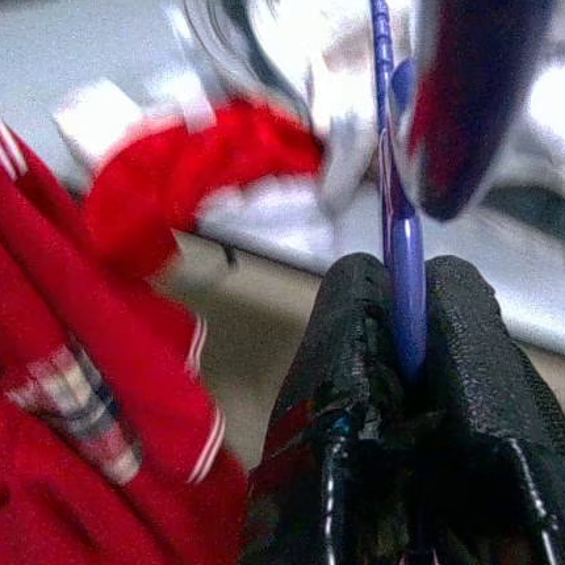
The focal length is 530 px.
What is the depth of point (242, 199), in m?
0.309
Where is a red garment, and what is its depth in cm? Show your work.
Position in the image: (147, 193)
Edge pixels: (92, 236), (287, 119)
Size in the image = √((287 − 92)² + (236 − 119)²) = 227 px
Physical size ≈ 13.2 cm
Distance = focal length × physical size ÷ size in the image = 530 × 13.2 ÷ 227 = 30.8 cm
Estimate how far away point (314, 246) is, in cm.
29.4
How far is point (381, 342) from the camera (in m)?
0.068
